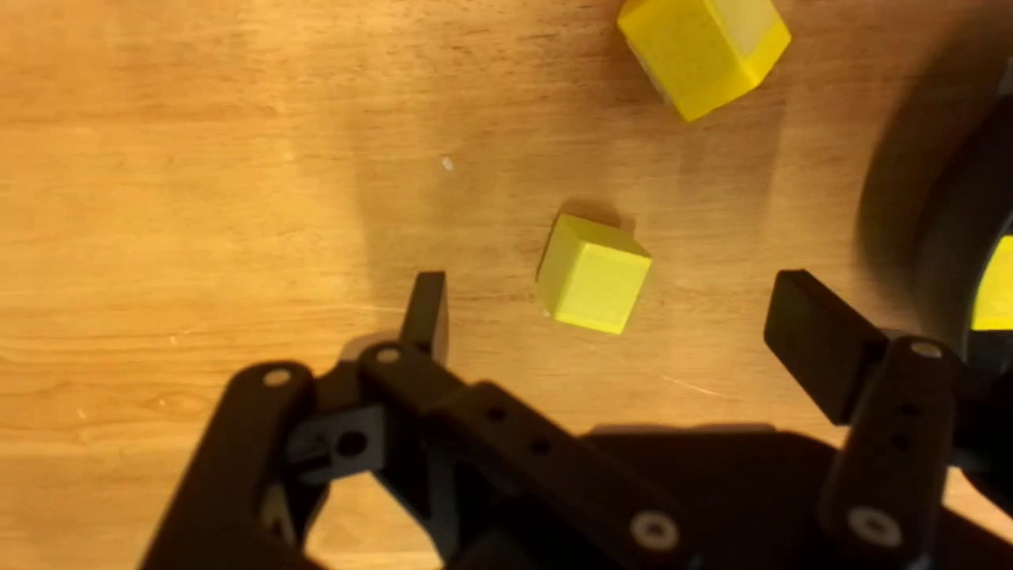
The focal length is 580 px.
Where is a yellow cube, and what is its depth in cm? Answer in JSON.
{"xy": [601, 282], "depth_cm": 21.5}
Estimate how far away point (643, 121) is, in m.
0.221
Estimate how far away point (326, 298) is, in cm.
24.8
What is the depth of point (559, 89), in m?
0.217
